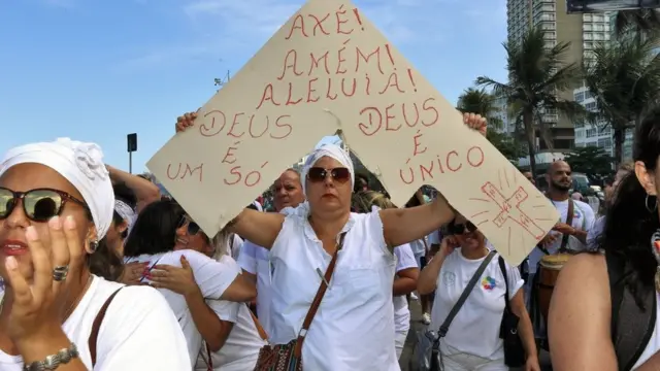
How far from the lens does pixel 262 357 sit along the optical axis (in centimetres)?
267

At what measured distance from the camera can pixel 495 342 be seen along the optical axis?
358cm

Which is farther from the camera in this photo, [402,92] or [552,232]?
[552,232]

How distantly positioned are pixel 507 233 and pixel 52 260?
1860 millimetres

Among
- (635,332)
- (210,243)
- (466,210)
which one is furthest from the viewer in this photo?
(210,243)

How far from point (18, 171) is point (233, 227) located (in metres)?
1.38

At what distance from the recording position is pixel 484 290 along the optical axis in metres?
3.68

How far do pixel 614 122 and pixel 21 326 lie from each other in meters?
36.6

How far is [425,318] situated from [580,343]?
245 inches

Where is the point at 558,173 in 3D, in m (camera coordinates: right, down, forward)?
(2.42, -0.13, 6.23)

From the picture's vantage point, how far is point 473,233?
12.3 ft

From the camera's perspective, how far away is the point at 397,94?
263 centimetres

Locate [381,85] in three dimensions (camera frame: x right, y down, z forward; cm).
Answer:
(23, -45, 265)

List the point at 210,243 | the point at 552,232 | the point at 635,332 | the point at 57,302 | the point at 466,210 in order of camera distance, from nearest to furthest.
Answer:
the point at 57,302 → the point at 635,332 → the point at 466,210 → the point at 210,243 → the point at 552,232

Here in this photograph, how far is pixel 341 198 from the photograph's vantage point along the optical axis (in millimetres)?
2842

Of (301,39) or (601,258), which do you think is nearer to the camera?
(601,258)

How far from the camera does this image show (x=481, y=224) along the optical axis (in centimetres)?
255

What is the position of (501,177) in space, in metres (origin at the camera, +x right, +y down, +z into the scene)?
(0.74, -0.03, 2.54)

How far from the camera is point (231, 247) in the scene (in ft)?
15.3

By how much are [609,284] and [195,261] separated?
1927 mm

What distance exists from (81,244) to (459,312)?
8.82 ft

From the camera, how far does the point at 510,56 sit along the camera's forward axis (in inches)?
1491

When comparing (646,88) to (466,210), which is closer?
(466,210)
